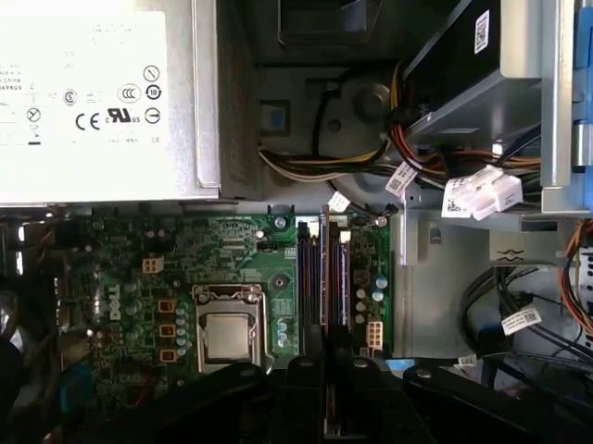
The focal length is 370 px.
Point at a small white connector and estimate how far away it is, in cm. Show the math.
Location: (488, 191)
Opposite edges: (478, 172), (497, 211)
Size in pixels = √((497 - 478)² + (211 - 172)²) = 43 px
Real size ≈ 1.8 cm
Depth = focal length × real size / size in pixels = 370 × 1.8 / 43 = 15.5 cm
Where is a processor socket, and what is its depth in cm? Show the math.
Location: (232, 316)
Opposite edges: (197, 329), (265, 324)
Size in pixels = √((265 - 197)² + (329 - 324)²) = 68 px
Real size ≈ 4.8 cm
Depth = focal length × real size / size in pixels = 370 × 4.8 / 68 = 26.1 cm
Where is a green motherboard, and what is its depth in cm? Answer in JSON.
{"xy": [143, 277], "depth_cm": 26.5}
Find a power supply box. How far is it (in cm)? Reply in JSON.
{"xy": [128, 99], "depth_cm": 11.8}
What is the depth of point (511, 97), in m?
0.135
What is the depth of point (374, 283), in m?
0.262
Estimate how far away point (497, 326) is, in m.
0.278
